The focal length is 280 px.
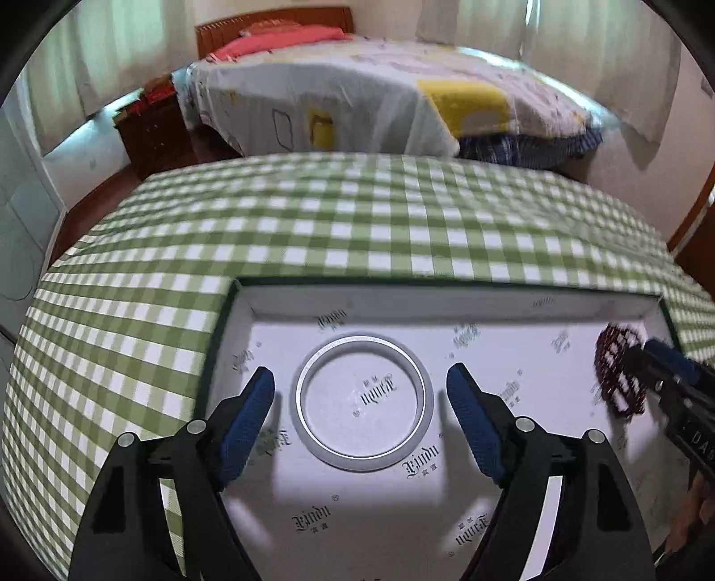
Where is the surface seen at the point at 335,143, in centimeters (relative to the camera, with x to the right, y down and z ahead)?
(-4.8, -28.7, 44.6)

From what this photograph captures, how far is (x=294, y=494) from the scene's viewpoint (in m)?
0.10

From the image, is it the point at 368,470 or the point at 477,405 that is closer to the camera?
the point at 477,405

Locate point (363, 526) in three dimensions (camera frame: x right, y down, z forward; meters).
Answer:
(0.001, 0.104, 0.094)

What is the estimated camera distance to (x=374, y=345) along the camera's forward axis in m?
0.14

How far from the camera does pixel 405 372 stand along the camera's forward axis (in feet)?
0.45

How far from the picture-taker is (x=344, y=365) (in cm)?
13.9

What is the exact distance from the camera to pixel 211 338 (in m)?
0.11

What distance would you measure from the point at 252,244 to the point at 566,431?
0.805 ft

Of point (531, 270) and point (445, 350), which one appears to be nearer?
point (445, 350)

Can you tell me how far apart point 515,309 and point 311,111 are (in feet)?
1.69

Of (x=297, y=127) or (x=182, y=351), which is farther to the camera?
(x=297, y=127)

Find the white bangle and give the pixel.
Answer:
[362, 405]

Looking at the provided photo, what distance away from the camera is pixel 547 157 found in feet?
2.05

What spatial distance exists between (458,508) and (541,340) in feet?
0.37

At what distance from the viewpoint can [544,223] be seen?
20.0 centimetres

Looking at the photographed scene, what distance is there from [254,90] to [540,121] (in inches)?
30.12

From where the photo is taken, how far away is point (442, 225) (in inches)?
7.93

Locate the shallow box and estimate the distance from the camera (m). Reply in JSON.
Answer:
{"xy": [447, 300], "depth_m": 0.138}

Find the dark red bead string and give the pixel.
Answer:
[619,376]
